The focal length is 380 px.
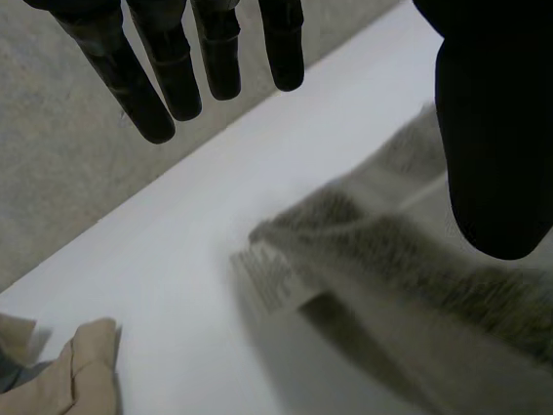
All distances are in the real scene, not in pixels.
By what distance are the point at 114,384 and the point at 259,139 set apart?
30.0 centimetres

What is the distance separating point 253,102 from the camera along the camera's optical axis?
579 mm

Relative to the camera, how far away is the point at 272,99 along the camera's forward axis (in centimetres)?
56.4

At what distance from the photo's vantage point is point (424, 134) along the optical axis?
0.786 feet

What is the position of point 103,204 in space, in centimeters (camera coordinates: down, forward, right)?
(-0.4, 55.9, -24.8)

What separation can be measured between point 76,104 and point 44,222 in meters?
0.170

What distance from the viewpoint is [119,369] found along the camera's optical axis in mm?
248

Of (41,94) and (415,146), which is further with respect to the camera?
(41,94)

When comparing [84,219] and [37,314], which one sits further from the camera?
[84,219]

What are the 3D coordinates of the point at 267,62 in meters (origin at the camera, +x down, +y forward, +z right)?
(-0.215, 0.567, -0.013)

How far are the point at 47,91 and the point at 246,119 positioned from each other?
255mm

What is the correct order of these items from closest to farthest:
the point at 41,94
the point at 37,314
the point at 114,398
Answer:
the point at 114,398 < the point at 37,314 < the point at 41,94

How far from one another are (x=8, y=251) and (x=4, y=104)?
20.0cm

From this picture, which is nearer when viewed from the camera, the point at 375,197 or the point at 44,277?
the point at 375,197

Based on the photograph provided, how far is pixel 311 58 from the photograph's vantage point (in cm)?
58.6

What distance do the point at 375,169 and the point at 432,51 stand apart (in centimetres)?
21.1

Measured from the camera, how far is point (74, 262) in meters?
0.482

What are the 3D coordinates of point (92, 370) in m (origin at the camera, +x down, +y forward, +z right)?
(0.096, 0.226, -0.108)

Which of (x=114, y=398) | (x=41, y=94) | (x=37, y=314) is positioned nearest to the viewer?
(x=114, y=398)

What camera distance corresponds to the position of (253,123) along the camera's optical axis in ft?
1.710

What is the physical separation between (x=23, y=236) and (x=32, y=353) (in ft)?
0.907

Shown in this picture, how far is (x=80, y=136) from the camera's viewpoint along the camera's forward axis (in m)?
0.520

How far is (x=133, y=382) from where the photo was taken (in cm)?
23.0
